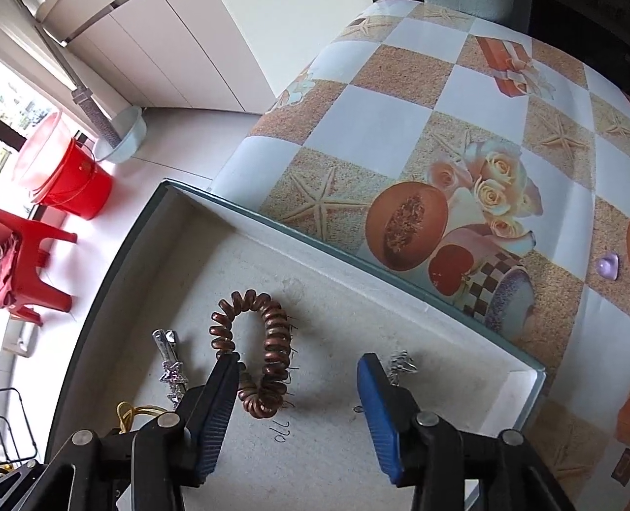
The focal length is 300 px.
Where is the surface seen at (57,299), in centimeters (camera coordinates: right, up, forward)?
(-109.3, -15.6, 93.6)

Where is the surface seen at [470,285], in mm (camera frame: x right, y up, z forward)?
(77, -13, 136)

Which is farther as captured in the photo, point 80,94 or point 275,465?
point 80,94

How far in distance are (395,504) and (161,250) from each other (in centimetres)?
19.4

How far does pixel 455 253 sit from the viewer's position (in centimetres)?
14.3

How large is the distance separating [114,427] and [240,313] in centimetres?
12.6

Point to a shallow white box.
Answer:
[354, 255]

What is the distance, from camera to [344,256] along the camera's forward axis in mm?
122

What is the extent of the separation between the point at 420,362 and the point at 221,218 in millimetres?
129

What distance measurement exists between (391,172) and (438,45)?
0.155 m

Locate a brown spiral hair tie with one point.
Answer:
[270, 344]

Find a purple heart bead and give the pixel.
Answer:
(609,265)

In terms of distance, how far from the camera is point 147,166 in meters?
1.119

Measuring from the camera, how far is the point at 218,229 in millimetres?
173

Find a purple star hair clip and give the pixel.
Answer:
[172,374]

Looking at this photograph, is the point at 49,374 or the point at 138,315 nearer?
the point at 138,315

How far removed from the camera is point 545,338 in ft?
0.384

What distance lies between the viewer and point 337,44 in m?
0.227

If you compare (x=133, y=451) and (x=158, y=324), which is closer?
(x=133, y=451)

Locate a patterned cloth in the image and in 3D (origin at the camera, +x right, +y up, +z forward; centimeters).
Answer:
(403,113), at (5.9, 9.5, 18.0)

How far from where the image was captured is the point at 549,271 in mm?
127

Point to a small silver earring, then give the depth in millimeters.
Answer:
(403,362), 127 millimeters

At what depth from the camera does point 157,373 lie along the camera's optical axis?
0.497ft
